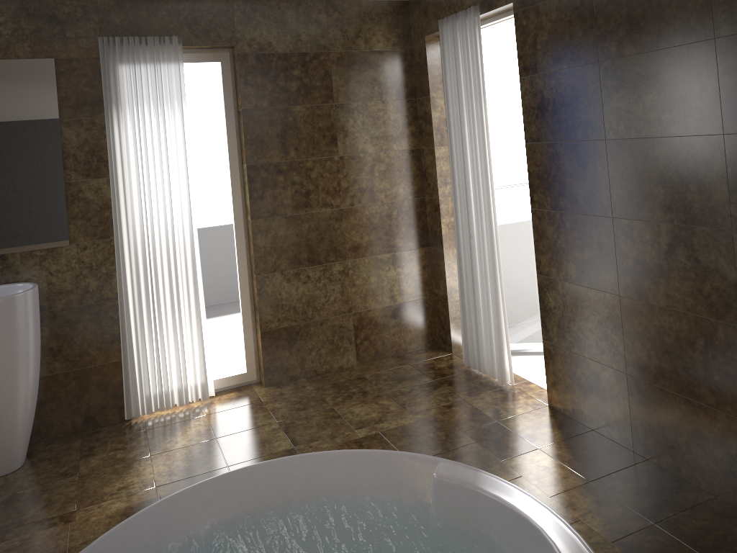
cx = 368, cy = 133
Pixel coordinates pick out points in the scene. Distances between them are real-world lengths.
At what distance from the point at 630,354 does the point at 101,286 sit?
2854 millimetres

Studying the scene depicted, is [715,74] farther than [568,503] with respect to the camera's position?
No

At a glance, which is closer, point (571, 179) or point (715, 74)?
point (715, 74)

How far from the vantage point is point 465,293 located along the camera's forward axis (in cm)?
400

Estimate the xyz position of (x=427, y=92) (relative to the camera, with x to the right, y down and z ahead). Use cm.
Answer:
(41, -28, 433)

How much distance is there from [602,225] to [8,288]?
3.12 metres

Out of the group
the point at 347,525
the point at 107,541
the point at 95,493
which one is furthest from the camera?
the point at 95,493

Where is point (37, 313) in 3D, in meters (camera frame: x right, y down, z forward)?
(-1.73, 0.94, 3.26)

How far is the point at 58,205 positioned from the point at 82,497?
4.95ft

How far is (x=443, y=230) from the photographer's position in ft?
14.1

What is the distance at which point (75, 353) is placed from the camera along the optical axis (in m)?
3.55

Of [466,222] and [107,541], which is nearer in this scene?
[107,541]

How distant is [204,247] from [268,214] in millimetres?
2634

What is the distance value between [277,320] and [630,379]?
215 cm

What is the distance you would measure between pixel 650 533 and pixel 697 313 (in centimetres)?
82

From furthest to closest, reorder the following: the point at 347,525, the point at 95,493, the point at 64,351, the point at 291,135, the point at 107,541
the point at 291,135
the point at 64,351
the point at 95,493
the point at 347,525
the point at 107,541

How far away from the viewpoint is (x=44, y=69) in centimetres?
355

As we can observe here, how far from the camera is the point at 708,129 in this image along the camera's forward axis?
236cm

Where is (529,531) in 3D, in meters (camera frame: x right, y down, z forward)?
(0.54, 1.33, 2.08)

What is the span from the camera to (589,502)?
8.16 ft

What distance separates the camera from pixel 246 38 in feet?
13.2

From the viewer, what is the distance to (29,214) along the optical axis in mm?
3484

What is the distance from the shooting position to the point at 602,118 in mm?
2853
